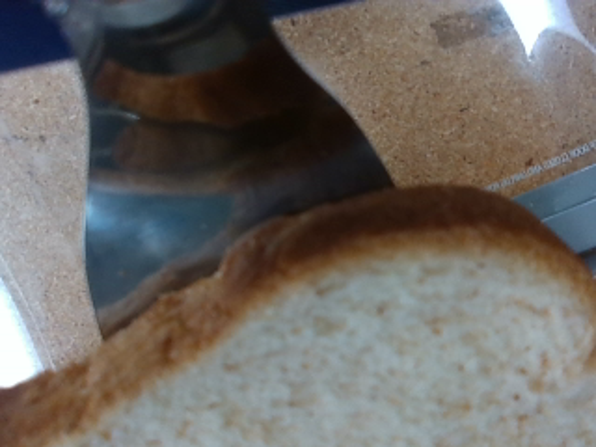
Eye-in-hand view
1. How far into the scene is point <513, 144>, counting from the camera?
I'd estimate 23.5 cm.
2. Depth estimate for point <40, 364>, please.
Roughly 26.8 cm.
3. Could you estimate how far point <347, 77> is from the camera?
About 23.3 cm from the camera.
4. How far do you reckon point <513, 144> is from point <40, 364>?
It's about 23.3 cm.
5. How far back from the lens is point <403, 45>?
22.9 cm, roughly.
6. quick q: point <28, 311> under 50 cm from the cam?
Yes
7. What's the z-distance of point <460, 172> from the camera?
I'd say 23.8 cm.
